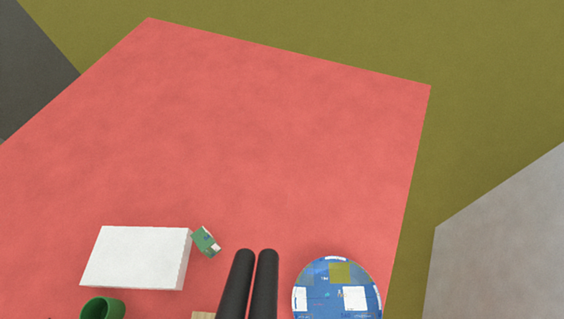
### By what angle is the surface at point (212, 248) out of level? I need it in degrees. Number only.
89

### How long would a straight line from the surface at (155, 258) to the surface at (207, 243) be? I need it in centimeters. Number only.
10

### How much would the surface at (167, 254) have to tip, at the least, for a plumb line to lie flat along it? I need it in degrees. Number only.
90

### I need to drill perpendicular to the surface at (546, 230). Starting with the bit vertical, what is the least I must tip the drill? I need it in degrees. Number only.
90

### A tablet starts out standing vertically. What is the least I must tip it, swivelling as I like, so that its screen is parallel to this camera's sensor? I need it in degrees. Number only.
59

